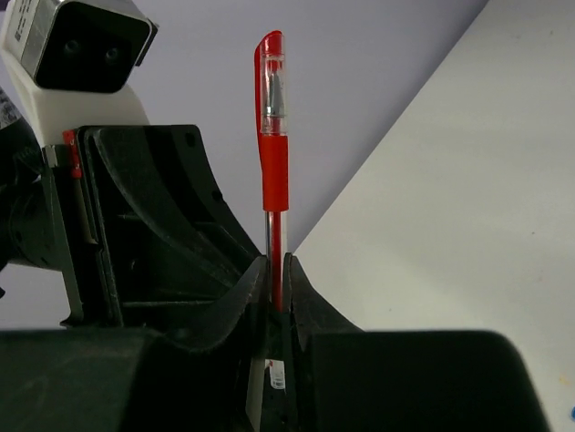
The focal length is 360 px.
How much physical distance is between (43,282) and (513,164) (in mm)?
670

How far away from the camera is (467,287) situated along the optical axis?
340 mm

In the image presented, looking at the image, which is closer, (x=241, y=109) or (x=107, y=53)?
(x=107, y=53)

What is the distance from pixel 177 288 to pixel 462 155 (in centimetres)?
40.2

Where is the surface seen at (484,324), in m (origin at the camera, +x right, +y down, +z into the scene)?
(0.171, 0.094, 0.307)

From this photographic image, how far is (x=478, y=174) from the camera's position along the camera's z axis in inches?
15.98

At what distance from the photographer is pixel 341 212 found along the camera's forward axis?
1.931 feet

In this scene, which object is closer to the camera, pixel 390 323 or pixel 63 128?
pixel 63 128

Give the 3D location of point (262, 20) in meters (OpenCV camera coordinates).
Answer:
(-0.037, -0.291, 0.536)

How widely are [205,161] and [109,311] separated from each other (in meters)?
0.084

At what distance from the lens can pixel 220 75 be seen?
0.544 meters

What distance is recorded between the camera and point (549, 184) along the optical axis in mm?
333

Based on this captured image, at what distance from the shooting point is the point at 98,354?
0.033m

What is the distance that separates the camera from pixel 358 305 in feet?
1.442

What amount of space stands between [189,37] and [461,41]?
0.435 meters

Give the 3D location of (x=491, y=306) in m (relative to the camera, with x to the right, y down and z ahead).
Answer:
(0.179, 0.080, 0.311)

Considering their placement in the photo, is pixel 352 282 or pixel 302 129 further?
pixel 302 129

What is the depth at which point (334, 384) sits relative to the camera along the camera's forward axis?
3.2 centimetres

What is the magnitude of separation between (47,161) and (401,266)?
0.368 m

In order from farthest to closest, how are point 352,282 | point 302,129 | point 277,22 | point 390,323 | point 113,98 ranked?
point 302,129, point 277,22, point 352,282, point 390,323, point 113,98

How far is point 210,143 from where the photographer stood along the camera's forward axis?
0.570 metres

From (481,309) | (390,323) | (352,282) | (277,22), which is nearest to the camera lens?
(481,309)

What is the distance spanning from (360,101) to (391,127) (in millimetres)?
69
